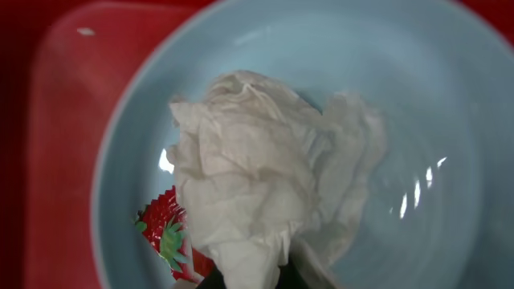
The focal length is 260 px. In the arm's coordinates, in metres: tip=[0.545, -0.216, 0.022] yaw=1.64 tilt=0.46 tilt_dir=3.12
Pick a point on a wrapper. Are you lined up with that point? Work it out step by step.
Wrapper: pixel (165, 234)
Spot straight below the gripper: (254, 221)
Error right in the image ≈ -0.039 m
Error up in the image ≈ -0.005 m
Image right, in the arm's axes = (cos(yaw), sin(yaw)) = (cos(1.64), sin(1.64)) = (-0.069, 0.998)
Image up, in the arm's axes = (-sin(yaw), cos(yaw)) = (-0.998, -0.069)
Move = error right × image right + error up × image up = -0.039 × (-0.069, 0.998) + (-0.005) × (-0.998, -0.069) = (0.008, -0.039) m
Goal = tip + move = (0.545, -0.216) + (0.008, -0.039) = (0.553, -0.255) m
Length of the move = √(0.008² + (-0.039)²) = 0.040 m
Lined up (within 0.02 m)? 0.040 ≥ 0.02, so no
